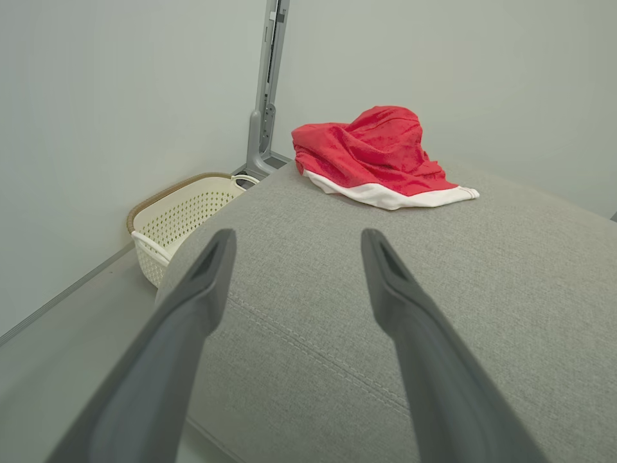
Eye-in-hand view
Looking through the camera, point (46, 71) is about 356 millimetres away.
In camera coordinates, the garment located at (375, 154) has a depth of 387 millimetres.
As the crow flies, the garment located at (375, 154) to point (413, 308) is 336 millimetres.
